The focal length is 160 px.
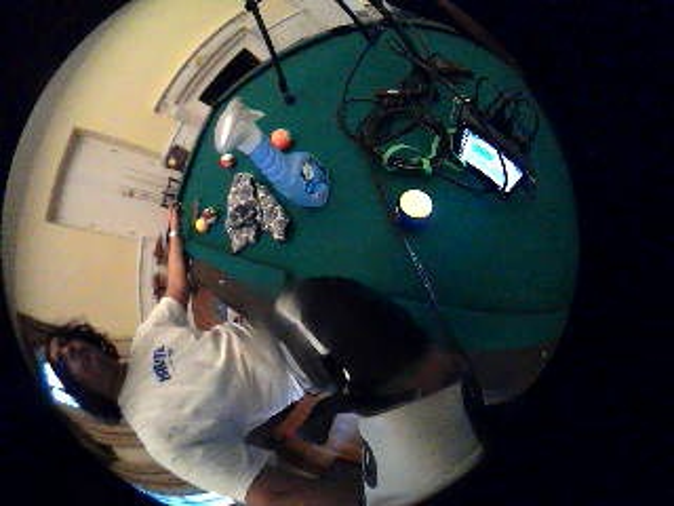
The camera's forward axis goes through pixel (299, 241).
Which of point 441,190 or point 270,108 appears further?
point 270,108

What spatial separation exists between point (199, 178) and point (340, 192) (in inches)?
34.86

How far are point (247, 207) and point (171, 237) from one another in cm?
54.1

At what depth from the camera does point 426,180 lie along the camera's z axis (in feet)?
0.74

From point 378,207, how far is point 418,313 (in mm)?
183

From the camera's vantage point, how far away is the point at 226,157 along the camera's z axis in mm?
536

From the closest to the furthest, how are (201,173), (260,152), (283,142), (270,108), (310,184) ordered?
(260,152)
(310,184)
(283,142)
(270,108)
(201,173)

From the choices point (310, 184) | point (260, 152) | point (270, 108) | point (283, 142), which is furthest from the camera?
point (270, 108)

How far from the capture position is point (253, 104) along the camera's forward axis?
64.2 cm

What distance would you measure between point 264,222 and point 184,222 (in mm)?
735

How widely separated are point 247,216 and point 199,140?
1.13 metres

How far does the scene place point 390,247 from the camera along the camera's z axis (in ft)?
0.81

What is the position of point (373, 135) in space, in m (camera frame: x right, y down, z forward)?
(0.142, -0.203, 0.259)

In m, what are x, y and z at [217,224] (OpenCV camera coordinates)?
(-0.303, -0.066, 0.571)

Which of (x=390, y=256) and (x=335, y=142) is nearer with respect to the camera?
(x=390, y=256)

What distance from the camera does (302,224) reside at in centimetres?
35.5

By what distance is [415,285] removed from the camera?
0.699ft

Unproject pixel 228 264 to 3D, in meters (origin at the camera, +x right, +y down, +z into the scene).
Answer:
(-0.194, 0.062, 0.426)

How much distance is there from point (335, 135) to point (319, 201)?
0.624 ft

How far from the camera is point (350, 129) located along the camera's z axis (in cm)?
32.8

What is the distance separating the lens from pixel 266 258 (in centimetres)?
39.8

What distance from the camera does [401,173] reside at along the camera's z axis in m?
0.25
